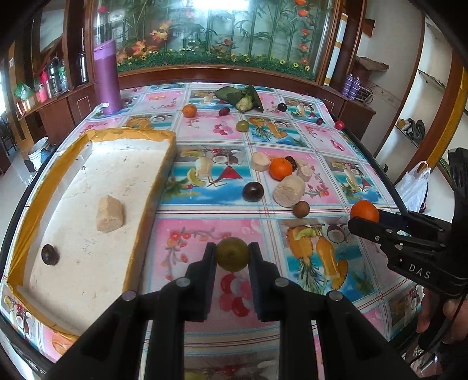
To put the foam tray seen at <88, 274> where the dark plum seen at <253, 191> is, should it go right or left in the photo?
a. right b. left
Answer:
a
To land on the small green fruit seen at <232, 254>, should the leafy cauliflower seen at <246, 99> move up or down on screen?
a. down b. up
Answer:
a
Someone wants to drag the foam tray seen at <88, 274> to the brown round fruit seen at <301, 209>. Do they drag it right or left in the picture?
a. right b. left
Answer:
a
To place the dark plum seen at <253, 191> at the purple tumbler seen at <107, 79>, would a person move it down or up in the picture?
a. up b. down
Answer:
a
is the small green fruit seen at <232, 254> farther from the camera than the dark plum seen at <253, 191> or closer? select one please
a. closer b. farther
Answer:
a
